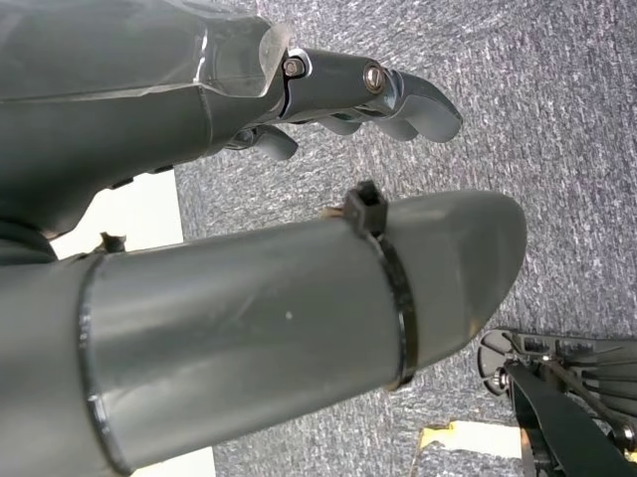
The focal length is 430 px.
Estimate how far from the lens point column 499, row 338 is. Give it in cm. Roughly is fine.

68 cm.

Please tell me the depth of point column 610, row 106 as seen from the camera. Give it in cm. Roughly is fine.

56 cm.

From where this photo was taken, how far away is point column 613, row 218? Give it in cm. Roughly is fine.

57 cm.

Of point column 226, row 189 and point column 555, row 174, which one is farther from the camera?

Point column 226, row 189.

